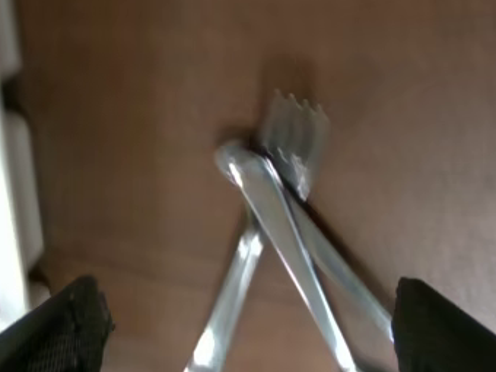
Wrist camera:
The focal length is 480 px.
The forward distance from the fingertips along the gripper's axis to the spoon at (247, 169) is 11.7 cm.
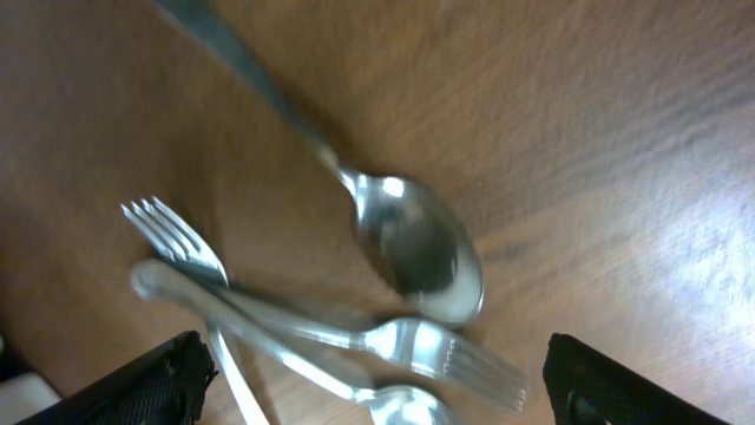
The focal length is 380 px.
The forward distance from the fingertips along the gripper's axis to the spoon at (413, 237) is 7.5 cm.
